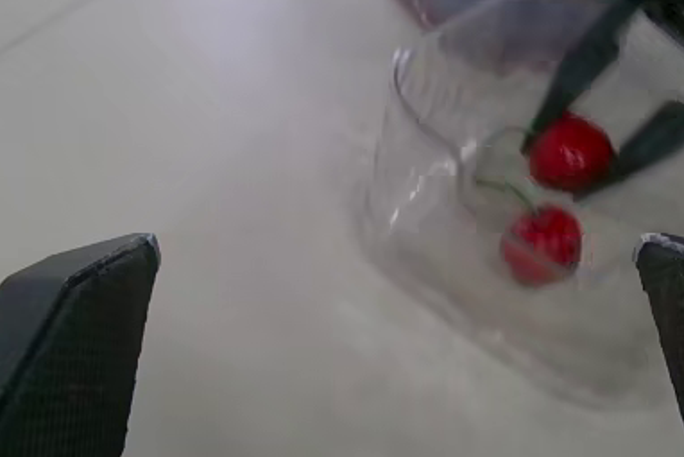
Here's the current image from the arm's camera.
1. check: width of the held cherry < 0.016 m?
(1) No
(2) Yes
(1) No
2. how far away is the held cherry from the camera in this shot
(1) 0.271 m
(2) 0.480 m
(1) 0.271 m
